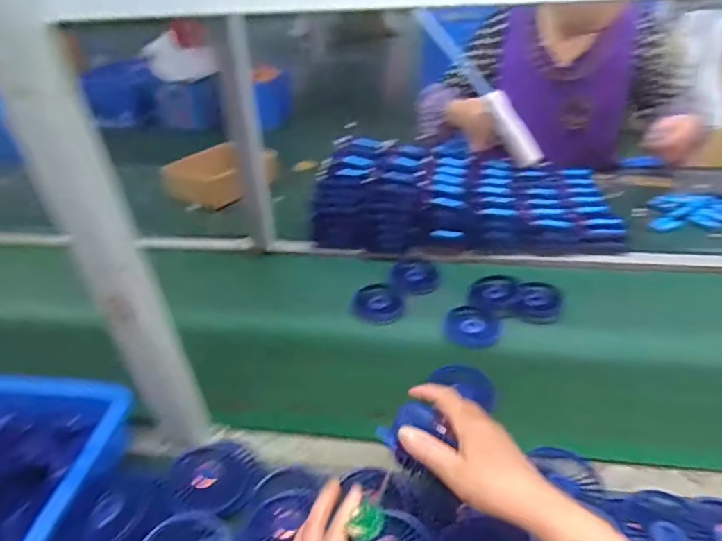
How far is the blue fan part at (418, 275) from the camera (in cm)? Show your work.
Endpoints: (390, 277), (439, 277)
Actual size ≈ 8.9 cm
Size in the image = 439 − 390 = 49 px
Focal length ≈ 490 px
Depth = focal length × actual size / size in the image = 490 × 8.9 / 49 = 89.0 cm
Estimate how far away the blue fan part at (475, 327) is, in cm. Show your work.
Endpoints: (444, 327), (499, 328)
Actual size ≈ 8.8 cm
Size in the image = √((499 − 444)² + (328 − 327)²) = 55 px
Depth = focal length × actual size / size in the image = 490 × 8.8 / 55 = 78.4 cm
